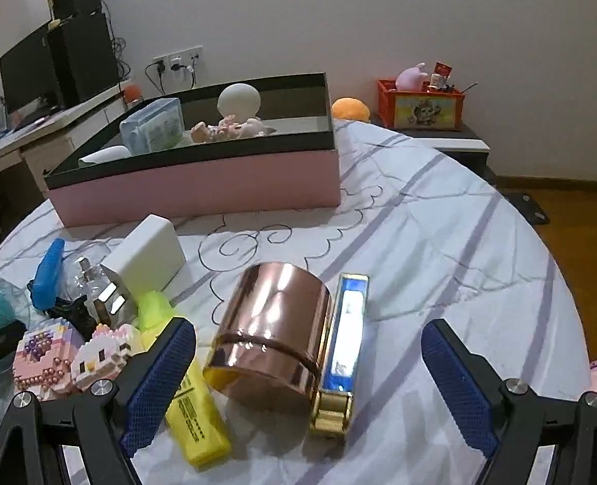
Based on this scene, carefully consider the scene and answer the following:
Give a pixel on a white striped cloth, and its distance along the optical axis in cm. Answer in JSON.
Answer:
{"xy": [440, 245], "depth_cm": 18.6}

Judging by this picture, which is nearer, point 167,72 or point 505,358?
point 505,358

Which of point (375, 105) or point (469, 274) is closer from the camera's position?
point (469, 274)

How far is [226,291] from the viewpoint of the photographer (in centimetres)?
17.9

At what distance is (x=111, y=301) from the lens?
6.35 inches

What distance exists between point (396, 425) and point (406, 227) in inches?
5.15

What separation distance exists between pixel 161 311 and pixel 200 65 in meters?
1.33

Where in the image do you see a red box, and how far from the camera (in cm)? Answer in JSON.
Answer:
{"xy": [420, 107], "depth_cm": 105.0}

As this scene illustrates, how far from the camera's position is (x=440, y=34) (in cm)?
101.6

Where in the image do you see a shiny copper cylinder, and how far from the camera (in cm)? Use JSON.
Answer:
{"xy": [271, 337], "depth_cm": 11.1}

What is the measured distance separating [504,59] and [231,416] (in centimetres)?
161.2

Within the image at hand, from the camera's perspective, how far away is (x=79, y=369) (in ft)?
0.39

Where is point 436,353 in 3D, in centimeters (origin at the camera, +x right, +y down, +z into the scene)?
(4.6, 3.8, 9.5)

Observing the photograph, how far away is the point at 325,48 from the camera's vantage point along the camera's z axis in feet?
3.64

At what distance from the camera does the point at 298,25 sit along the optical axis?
104.9 centimetres

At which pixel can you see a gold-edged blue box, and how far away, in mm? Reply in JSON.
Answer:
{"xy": [344, 343], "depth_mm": 126}

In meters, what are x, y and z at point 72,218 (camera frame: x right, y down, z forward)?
(-0.223, -0.023, 0.253)

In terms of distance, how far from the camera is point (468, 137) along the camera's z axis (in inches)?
40.74

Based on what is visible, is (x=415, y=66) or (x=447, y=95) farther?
(x=415, y=66)

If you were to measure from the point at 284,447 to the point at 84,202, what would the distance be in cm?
26.1

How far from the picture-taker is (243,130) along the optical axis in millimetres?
277
